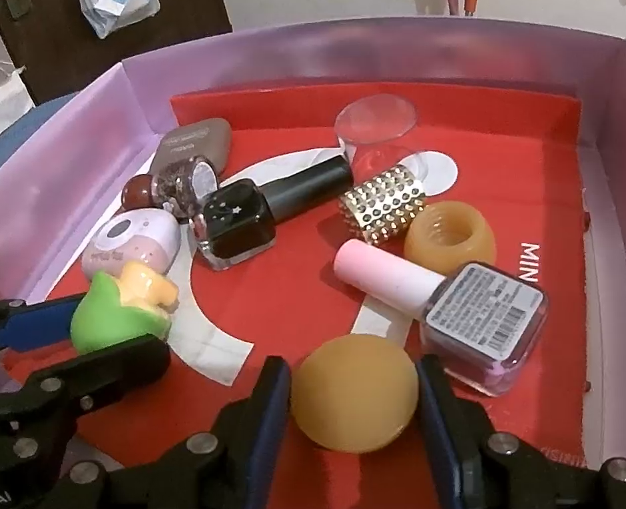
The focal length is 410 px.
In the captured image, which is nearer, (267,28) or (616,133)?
(616,133)

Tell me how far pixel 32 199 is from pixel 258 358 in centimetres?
18.0

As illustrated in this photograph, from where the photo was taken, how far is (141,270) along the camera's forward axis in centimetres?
14.4

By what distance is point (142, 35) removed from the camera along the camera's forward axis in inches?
37.18

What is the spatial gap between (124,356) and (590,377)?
0.156 m

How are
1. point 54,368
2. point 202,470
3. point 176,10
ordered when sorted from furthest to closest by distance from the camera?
point 176,10, point 54,368, point 202,470

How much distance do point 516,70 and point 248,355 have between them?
178mm

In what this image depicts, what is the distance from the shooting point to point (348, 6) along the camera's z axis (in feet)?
3.705

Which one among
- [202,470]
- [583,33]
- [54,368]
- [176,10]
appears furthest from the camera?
[176,10]

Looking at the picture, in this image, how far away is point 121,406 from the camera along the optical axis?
0.472 feet

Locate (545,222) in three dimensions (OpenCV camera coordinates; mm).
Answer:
(97, -14, 151)

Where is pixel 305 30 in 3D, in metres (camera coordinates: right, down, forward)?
(-0.006, -0.119, 0.195)

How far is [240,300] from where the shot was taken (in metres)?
0.168

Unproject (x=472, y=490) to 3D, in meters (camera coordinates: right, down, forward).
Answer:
(0.029, 0.045, 0.064)

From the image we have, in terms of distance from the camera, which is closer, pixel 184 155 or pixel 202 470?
pixel 202 470

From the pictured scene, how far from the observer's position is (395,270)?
137 mm

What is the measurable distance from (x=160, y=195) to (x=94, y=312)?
0.082m

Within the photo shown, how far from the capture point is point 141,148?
283 millimetres

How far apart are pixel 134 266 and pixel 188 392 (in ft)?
0.167

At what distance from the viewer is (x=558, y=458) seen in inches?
3.66

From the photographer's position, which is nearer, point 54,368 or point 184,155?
point 54,368

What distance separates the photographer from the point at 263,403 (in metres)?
0.093

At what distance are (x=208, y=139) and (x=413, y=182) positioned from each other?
0.416 feet
